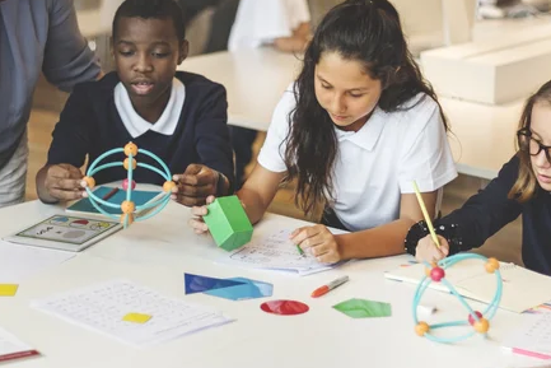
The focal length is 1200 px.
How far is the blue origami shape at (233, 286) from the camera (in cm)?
195.9
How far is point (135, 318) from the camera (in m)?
1.823
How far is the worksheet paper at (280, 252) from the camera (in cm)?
210.5
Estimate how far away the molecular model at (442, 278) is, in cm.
180.4
